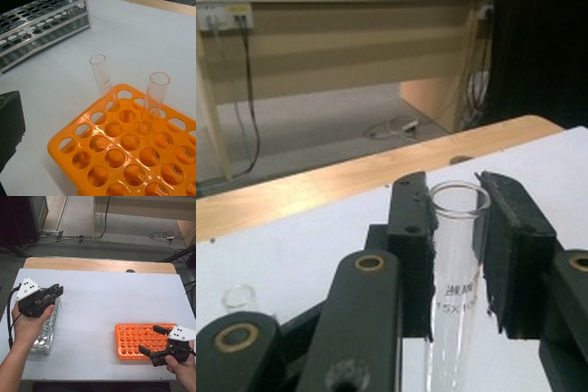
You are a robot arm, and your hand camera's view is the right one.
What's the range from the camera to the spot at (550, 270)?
7.3 centimeters
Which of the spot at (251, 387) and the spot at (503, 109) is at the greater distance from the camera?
the spot at (503, 109)
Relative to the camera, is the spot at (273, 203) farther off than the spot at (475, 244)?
yes
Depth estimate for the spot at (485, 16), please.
175.4 centimeters
